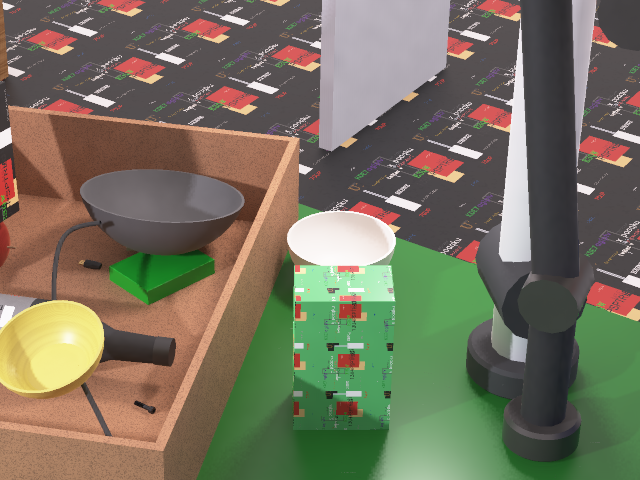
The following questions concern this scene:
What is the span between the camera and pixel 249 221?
83.62 inches

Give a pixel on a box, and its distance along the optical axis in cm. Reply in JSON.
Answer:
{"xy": [342, 347], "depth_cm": 173.0}

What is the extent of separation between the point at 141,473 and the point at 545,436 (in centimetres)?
41.2

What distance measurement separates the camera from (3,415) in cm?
178.9

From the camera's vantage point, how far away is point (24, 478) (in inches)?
63.37

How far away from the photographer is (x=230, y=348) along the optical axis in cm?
180.5

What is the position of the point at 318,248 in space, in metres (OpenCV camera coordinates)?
(-0.002, 0.010, 2.049)

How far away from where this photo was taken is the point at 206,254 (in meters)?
2.06

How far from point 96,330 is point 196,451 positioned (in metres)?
0.15

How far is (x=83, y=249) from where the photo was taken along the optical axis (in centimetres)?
206.2

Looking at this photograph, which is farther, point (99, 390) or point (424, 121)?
point (424, 121)

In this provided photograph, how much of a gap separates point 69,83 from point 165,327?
91.94 inches

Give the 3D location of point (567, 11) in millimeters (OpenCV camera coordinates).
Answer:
(216, -199, 1526)

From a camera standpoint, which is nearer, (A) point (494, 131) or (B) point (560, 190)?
(B) point (560, 190)

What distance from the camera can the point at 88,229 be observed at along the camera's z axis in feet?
6.89

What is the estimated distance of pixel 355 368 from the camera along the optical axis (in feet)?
5.72

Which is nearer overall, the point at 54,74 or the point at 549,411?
the point at 549,411

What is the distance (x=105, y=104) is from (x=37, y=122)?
6.538 feet
